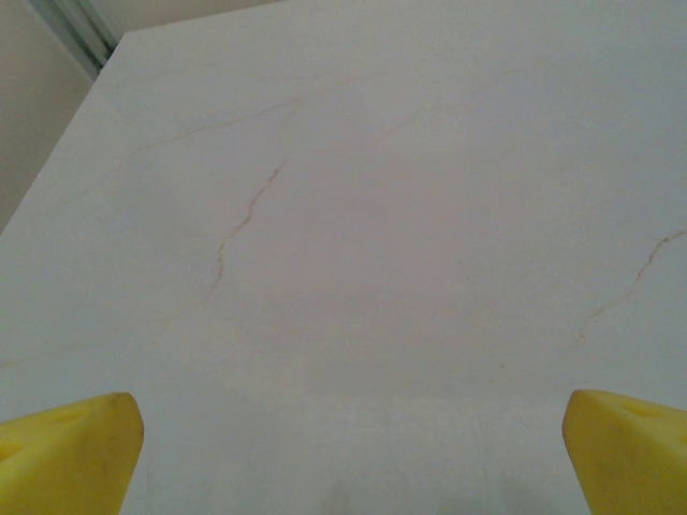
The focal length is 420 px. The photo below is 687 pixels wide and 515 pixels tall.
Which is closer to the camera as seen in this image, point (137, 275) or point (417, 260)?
point (417, 260)

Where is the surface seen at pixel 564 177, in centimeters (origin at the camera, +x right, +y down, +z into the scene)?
(11.6, -4.2, 22.0)

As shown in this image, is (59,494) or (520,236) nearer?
(59,494)

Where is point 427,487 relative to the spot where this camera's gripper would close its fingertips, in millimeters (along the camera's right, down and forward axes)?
(30, 51, 63)

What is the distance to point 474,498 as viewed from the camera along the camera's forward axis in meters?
0.150

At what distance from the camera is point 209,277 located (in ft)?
0.780

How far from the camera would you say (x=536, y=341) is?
17.8 cm

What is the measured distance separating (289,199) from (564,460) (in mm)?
189

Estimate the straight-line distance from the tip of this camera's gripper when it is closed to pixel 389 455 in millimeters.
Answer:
87

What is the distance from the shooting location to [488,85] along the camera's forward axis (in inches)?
10.69

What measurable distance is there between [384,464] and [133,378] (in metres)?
0.133

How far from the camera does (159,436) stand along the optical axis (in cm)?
19.3

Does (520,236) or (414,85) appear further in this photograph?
(414,85)

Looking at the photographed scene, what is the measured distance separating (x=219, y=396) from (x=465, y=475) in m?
0.112

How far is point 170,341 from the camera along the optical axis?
8.66 inches

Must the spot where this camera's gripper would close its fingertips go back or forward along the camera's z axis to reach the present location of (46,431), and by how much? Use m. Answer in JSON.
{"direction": "back", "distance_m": 0.020}

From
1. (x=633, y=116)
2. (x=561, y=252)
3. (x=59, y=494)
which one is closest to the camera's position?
(x=59, y=494)

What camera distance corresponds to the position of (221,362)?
0.678ft

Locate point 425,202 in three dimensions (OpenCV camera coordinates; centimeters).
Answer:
(4.5, -3.0, 23.2)

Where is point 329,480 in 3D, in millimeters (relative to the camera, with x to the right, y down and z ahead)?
(-6, 88, 166)

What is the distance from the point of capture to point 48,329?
0.799 ft

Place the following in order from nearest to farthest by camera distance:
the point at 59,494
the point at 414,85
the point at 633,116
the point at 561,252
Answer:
the point at 59,494, the point at 561,252, the point at 633,116, the point at 414,85

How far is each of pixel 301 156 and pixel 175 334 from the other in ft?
0.438

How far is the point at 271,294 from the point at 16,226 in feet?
0.719

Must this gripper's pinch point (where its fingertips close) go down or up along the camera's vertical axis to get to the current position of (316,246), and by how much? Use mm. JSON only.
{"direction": "up", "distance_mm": 41}

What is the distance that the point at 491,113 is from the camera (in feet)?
0.845

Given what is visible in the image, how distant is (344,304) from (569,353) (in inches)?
3.98
